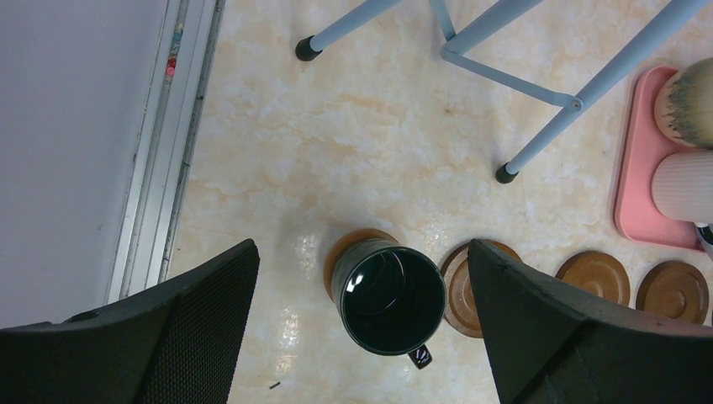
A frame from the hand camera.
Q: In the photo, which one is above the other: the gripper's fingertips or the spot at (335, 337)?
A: The gripper's fingertips appear above the spot at (335, 337) in the photo.
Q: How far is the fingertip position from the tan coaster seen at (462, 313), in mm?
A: From the fingertips, the distance to the tan coaster seen at (462, 313) comes to 287 mm.
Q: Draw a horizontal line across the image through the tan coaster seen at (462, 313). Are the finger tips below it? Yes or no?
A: No.
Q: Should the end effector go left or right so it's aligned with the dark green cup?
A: Relative to the gripper, the dark green cup is on the right.
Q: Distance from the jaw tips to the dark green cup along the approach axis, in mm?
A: Only counting the approach direction, the dark green cup is forward of the fingertip plane by 93 mm.
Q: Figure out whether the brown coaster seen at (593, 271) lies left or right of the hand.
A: In the photo, the brown coaster seen at (593, 271) is found to the right of the gripper.
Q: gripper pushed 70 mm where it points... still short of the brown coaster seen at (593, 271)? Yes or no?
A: Yes.
